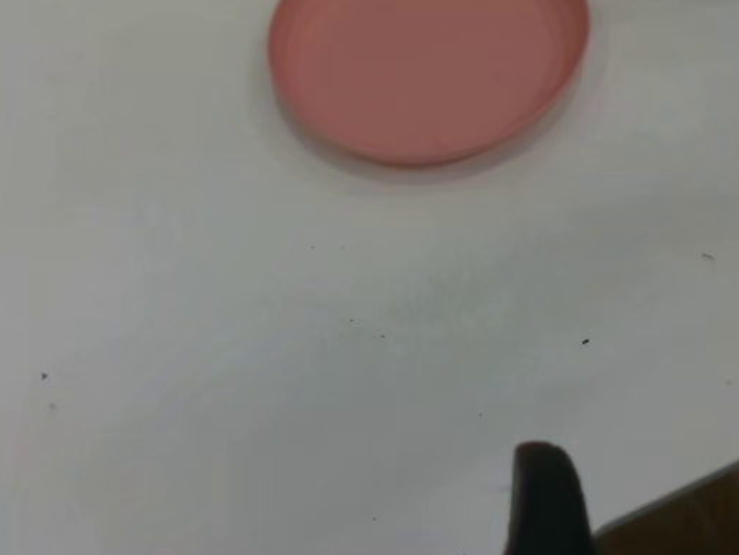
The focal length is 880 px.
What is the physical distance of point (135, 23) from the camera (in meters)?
0.610

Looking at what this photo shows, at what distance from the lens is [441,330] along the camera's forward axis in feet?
1.541

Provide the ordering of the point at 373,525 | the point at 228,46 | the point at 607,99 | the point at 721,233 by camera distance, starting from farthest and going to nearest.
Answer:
the point at 228,46
the point at 607,99
the point at 721,233
the point at 373,525

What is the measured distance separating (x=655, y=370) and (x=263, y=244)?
22.8 cm

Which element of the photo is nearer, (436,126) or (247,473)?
(247,473)

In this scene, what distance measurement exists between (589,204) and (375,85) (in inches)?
6.16

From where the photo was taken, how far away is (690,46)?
539 millimetres

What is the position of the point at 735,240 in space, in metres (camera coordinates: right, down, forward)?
(0.198, -0.020, 0.471)

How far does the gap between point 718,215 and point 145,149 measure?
34.2 centimetres

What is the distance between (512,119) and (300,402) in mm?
213

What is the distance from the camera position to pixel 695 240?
47.5cm

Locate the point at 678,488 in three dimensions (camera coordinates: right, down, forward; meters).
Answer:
(0.147, 0.100, 0.412)

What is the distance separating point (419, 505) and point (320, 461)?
56 millimetres

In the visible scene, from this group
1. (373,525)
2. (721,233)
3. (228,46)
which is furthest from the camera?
(228,46)

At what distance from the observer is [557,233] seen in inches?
19.24

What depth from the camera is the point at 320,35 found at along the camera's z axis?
1.903ft

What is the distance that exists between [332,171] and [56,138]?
180mm

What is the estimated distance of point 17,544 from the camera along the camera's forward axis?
1.462 feet

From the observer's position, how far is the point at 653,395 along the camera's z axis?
0.435 meters

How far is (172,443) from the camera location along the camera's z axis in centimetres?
46.0

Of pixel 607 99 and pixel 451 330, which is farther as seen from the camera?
pixel 607 99

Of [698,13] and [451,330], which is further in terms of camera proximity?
[698,13]

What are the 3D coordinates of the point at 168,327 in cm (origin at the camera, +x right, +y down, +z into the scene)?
(-11.1, 2.8, 49.4)
